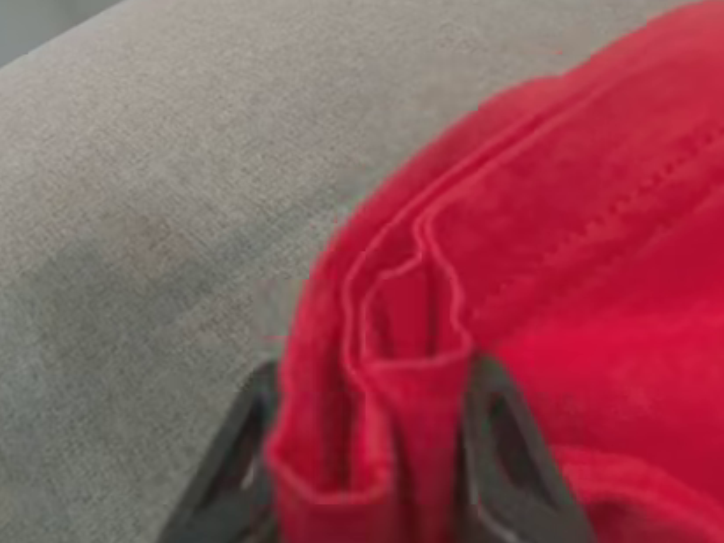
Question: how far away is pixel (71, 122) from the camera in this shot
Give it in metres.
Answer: Looks like 0.324 m.

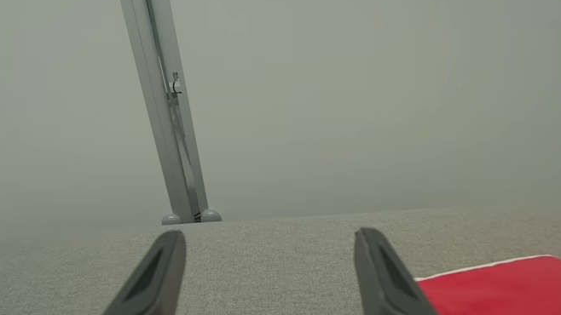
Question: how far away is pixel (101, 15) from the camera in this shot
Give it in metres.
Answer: Looks like 0.658 m.

